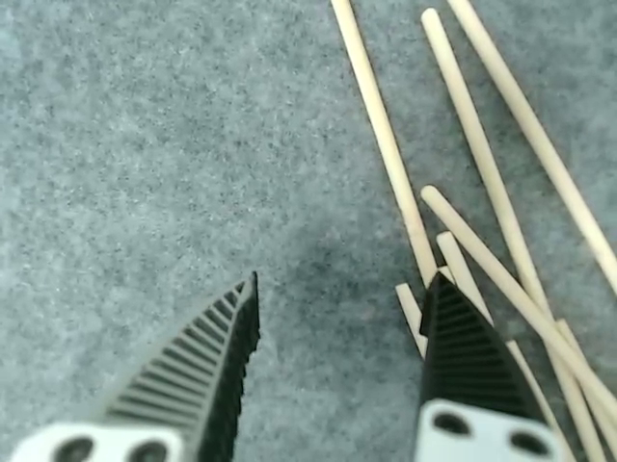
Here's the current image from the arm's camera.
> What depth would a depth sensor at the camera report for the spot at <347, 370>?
Roughly 15.4 centimetres
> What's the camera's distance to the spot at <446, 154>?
Roughly 15.8 centimetres
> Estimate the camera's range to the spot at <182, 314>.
Roughly 15.3 centimetres
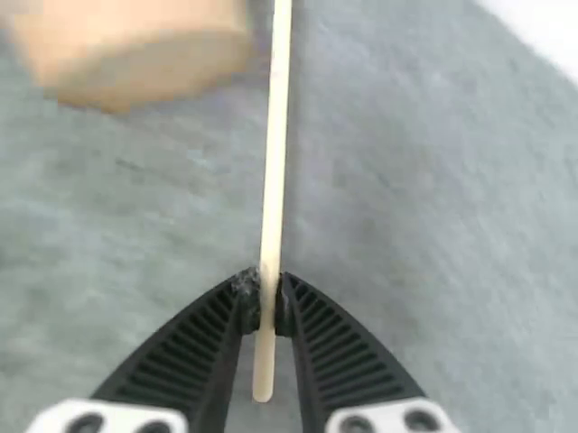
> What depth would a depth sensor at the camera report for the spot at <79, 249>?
Roughly 11.6 centimetres
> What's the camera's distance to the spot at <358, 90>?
Roughly 15.7 centimetres
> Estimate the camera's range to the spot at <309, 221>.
Roughly 14.2 centimetres
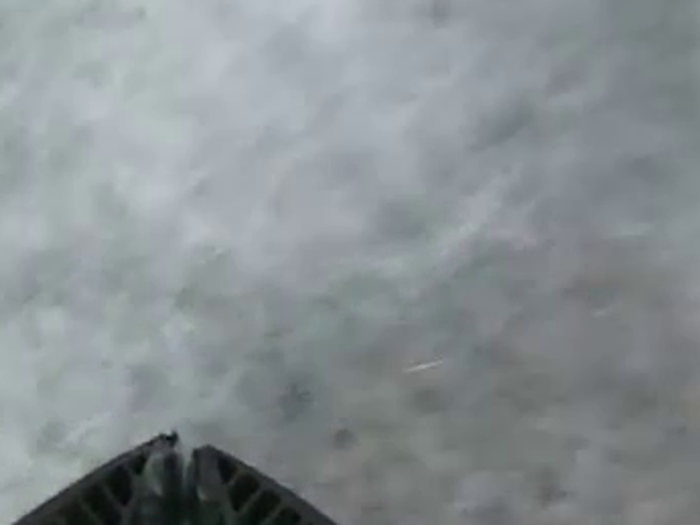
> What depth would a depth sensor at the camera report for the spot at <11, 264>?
Roughly 12.7 centimetres
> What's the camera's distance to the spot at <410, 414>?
Roughly 14.4 centimetres
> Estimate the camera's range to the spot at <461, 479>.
Roughly 14.6 centimetres
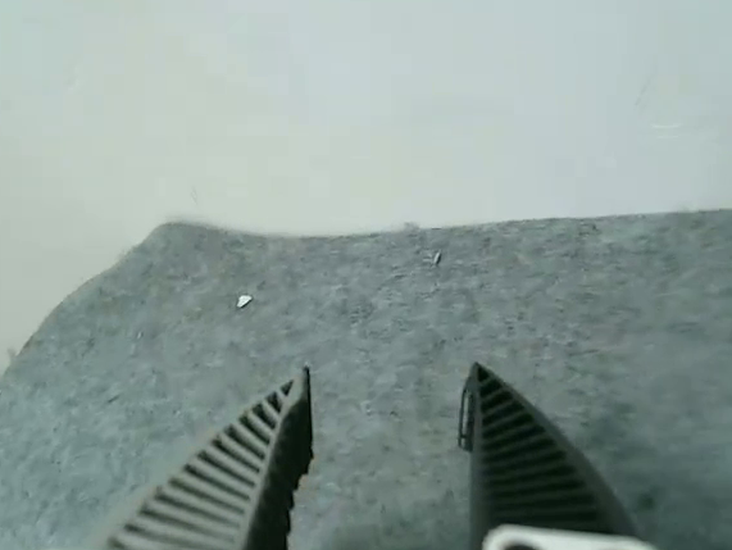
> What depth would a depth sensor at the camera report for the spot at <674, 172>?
Roughly 25.8 centimetres
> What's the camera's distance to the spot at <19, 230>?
Roughly 43.8 centimetres
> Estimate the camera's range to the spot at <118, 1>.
Roughly 28.8 centimetres
